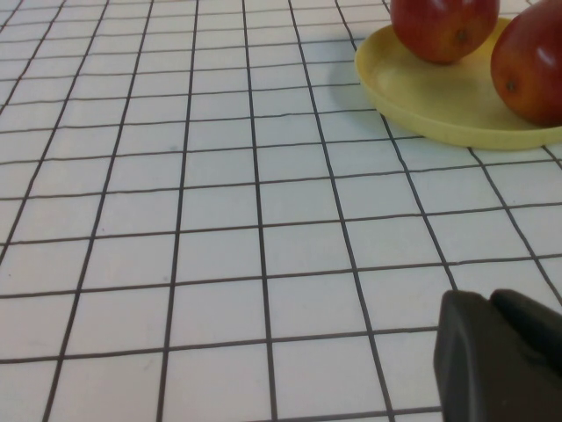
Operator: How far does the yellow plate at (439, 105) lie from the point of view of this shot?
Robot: 40.5 centimeters
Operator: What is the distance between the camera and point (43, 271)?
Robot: 29.7 centimeters
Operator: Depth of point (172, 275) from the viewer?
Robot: 29.1 centimeters
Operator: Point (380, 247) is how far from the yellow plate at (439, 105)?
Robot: 15.8 centimeters
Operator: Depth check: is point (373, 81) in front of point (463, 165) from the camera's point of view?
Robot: No
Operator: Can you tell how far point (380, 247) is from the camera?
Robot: 30.2 centimeters
